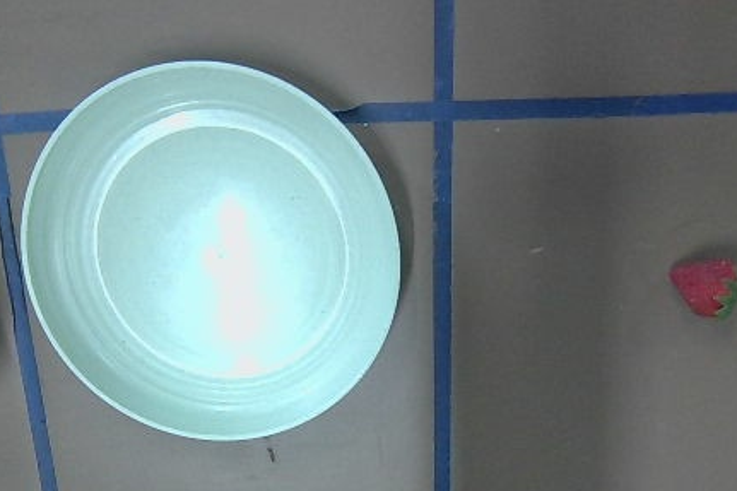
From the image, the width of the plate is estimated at 19.4 centimetres.
